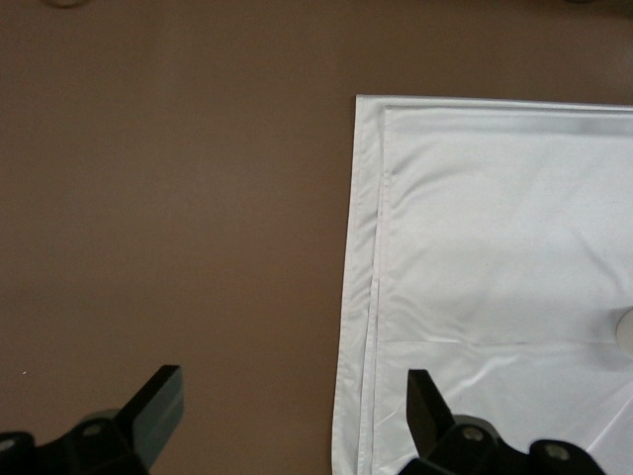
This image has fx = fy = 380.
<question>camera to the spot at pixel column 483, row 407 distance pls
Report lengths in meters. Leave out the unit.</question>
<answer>0.589</answer>
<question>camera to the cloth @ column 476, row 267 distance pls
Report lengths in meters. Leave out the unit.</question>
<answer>0.576</answer>
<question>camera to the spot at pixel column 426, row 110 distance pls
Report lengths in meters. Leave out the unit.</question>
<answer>0.564</answer>
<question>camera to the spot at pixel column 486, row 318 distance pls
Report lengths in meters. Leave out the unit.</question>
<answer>0.580</answer>
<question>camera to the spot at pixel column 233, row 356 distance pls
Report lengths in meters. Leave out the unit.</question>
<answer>0.604</answer>
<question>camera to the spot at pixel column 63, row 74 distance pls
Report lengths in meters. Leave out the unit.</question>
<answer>0.589</answer>
